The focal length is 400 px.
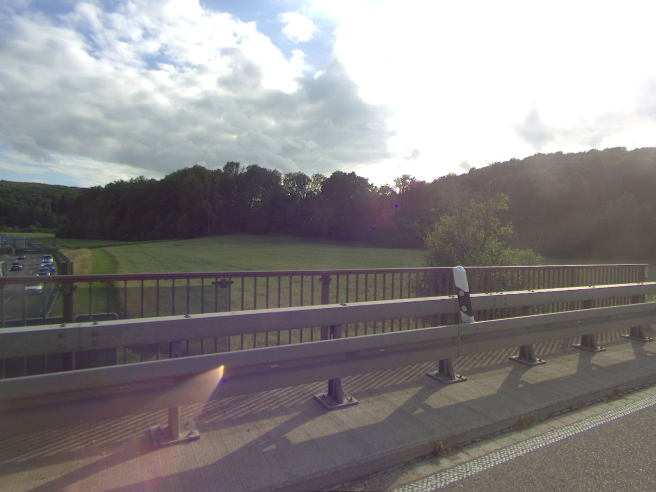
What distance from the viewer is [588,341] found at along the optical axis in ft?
17.3

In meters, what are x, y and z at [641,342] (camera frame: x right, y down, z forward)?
(4.33, 1.28, 5.37)

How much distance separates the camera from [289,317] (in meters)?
29.7

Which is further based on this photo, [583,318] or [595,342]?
[595,342]

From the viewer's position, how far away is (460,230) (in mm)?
15837

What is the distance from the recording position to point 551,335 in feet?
18.5

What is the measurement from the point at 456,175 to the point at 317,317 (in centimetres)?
1802

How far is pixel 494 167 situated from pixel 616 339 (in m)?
10.4

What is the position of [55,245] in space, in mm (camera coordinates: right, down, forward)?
(-28574, -38, 43937)

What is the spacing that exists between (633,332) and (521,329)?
296 cm

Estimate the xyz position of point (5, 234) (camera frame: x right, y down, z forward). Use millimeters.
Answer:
(-32695, -1128, 42586)

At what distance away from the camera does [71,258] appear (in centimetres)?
4488

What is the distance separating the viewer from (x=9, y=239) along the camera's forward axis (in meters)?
42.8

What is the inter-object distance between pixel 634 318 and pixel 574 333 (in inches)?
47.2

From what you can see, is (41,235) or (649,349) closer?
(649,349)

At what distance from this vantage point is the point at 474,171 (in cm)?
1577

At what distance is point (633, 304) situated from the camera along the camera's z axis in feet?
18.3

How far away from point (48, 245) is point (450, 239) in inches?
1706

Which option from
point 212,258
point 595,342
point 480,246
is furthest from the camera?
point 212,258

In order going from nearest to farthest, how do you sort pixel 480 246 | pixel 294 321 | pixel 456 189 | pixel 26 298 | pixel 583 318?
1. pixel 26 298
2. pixel 583 318
3. pixel 480 246
4. pixel 456 189
5. pixel 294 321

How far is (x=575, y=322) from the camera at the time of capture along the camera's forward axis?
485 centimetres

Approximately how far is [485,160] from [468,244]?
3.16 meters

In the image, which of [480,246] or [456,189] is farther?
[456,189]
